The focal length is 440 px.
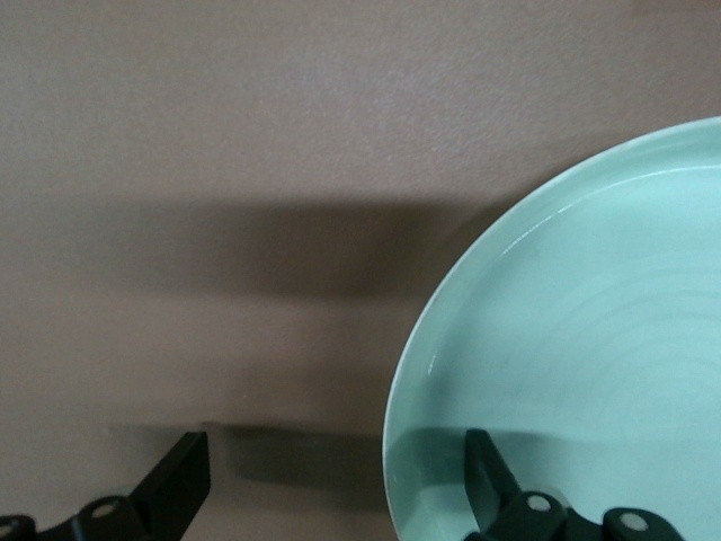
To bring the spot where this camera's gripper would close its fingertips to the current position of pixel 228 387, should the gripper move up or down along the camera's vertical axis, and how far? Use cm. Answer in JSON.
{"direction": "up", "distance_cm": 2.6}

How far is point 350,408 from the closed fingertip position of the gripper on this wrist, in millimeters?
30

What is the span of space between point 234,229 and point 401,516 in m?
0.105

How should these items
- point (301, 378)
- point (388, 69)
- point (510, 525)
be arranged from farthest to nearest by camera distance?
point (301, 378), point (388, 69), point (510, 525)

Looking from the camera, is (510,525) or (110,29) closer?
(510,525)

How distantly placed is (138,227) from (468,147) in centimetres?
10.0

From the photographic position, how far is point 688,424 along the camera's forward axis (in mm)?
133

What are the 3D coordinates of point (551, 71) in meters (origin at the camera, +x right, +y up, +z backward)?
(0.050, 0.054, -0.116)

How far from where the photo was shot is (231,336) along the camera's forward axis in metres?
0.138

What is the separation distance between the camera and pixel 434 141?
4.77 inches

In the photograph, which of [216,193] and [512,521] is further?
[216,193]

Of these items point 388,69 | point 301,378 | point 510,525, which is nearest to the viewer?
point 510,525

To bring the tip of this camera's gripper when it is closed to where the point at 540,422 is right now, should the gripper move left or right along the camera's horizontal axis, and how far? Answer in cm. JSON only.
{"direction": "right", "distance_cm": 6.5}

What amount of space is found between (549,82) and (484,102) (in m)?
0.017

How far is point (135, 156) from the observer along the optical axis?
127 millimetres

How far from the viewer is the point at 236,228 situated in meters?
0.130

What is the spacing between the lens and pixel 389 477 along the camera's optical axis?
0.441 ft

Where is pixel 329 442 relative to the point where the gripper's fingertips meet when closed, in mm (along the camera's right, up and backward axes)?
(-1, 7, 19)

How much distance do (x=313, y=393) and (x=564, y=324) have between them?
8.0cm

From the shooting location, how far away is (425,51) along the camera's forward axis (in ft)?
0.381

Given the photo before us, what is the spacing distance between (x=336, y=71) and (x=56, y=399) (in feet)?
0.459

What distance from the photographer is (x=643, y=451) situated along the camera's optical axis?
0.446 ft

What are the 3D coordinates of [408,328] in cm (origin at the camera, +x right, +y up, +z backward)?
(1.4, -1.6, -13.4)

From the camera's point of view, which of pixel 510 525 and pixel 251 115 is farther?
pixel 251 115

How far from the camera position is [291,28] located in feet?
0.384

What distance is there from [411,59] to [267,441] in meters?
0.126

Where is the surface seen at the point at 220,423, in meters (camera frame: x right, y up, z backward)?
(-0.048, -0.049, -0.145)
